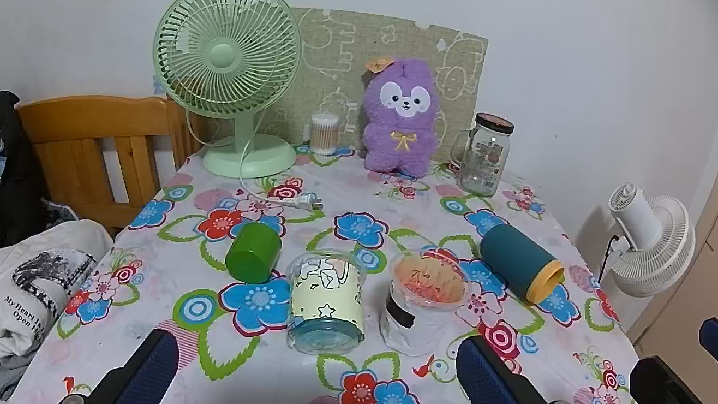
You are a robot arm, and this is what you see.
[request] teleop here, will the pale yellow label near (325, 288) fit between the pads at 10 cm open?
[reply] Yes
[request] Between the green fan near (228, 39) and the pale yellow label near (325, 288), how far is it? Answer in a sentence.
[reply] The pale yellow label near (325, 288) and the green fan near (228, 39) sit about 35.3 cm from each other.
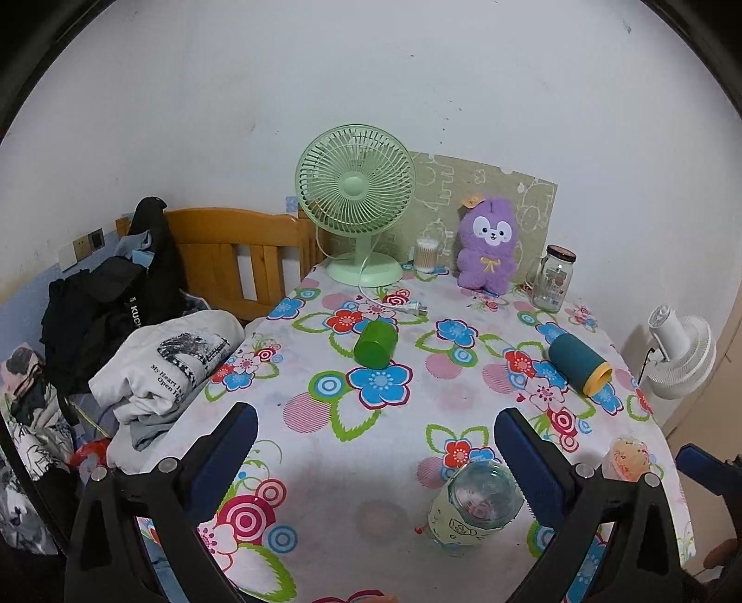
[request] teleop here, will the green cup near (374, 346) fit between the pads at 7 cm open?
[reply] Yes
[request] Between the cotton-swab jar near (426, 247) and the purple plush toy near (488, 231), how far is it? Answer in a sentence.
[reply] The purple plush toy near (488, 231) and the cotton-swab jar near (426, 247) sit about 15.4 cm from each other.
